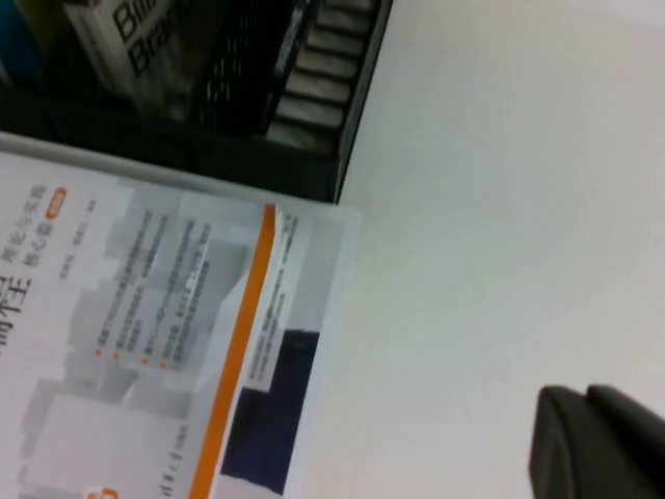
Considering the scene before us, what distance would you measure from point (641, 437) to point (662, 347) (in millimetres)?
354

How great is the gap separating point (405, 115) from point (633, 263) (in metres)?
0.188

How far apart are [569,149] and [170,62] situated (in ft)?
0.959

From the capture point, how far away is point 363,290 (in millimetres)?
406

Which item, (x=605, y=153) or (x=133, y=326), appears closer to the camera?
(x=133, y=326)

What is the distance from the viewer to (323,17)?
19.03 inches

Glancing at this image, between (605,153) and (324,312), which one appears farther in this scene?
(605,153)

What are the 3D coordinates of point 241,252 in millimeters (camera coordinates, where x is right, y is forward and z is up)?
(-47, 335, 6)

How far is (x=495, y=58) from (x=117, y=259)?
13.04 inches

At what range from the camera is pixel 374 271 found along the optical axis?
412 millimetres

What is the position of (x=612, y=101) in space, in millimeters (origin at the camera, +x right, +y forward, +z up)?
(216, 487, 125)

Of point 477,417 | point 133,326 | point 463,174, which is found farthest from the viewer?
point 463,174

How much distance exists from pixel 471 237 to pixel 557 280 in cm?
6.2

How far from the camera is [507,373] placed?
1.283 ft

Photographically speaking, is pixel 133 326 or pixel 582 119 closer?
pixel 133 326

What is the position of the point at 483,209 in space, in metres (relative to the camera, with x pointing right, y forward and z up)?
(0.106, 0.438, 0.038)

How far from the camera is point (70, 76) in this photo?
384 mm

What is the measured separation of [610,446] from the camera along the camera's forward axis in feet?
0.301

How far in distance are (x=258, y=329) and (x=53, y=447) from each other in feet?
0.363

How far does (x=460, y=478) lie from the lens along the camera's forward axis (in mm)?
364

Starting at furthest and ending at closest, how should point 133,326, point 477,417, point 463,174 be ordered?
1. point 463,174
2. point 477,417
3. point 133,326

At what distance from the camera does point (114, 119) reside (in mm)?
337

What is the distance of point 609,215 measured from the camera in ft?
1.457
